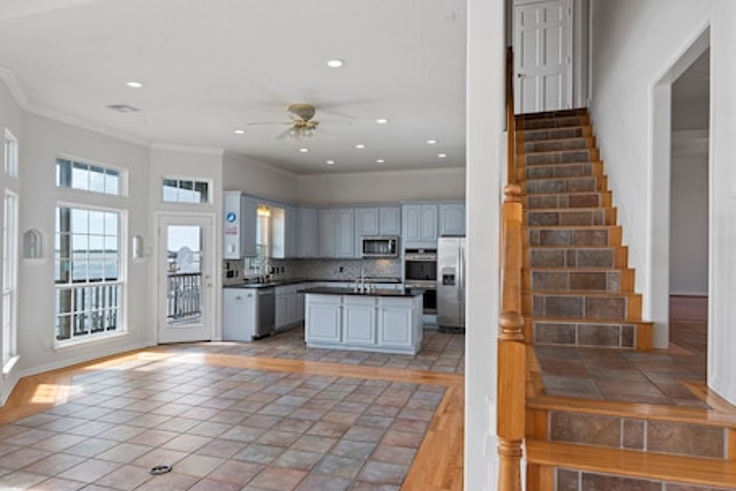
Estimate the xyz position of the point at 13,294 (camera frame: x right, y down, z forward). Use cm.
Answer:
(-381, 52, 514)

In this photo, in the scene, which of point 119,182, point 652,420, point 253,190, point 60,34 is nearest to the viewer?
point 652,420

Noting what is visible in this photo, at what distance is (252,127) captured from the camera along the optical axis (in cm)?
641

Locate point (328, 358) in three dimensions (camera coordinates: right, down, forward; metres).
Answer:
(-0.54, 1.51, 6.56)

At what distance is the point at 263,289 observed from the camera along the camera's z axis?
25.9 ft

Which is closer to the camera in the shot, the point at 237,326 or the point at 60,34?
the point at 60,34

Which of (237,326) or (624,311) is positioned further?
(237,326)

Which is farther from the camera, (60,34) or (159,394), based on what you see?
(159,394)

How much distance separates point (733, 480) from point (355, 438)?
2.45 meters

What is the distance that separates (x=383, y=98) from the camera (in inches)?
208

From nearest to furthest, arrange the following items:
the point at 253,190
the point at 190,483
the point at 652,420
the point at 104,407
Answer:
the point at 652,420 < the point at 190,483 < the point at 104,407 < the point at 253,190

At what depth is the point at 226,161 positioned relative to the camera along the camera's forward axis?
25.6 ft

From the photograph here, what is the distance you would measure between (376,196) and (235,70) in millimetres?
5779

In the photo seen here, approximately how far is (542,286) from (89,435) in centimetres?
374

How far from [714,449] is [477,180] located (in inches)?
60.2

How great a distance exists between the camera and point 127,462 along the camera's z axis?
3302 mm

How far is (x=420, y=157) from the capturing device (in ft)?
28.2

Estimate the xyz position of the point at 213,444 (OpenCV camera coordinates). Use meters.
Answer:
(-1.15, 1.48, 3.62)

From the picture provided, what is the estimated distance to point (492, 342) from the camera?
2.46 metres

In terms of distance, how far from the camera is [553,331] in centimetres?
357

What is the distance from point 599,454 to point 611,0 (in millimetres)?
4721

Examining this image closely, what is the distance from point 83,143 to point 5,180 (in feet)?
5.02

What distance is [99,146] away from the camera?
20.8 feet
